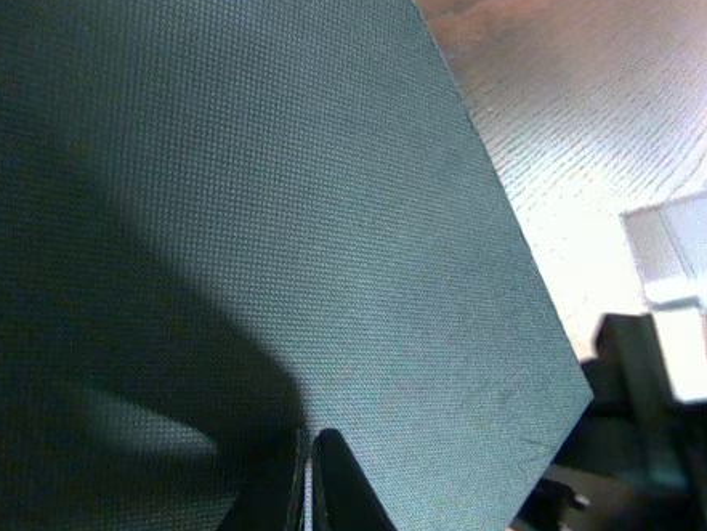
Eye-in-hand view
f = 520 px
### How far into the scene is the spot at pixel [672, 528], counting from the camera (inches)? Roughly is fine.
6 inches.

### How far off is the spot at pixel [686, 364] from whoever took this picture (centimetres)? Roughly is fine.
13 centimetres.

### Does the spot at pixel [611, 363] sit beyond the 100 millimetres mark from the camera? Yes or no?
Yes.

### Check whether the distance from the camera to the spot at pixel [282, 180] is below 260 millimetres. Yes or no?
Yes.

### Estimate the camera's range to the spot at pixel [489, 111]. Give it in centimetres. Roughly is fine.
27 centimetres.

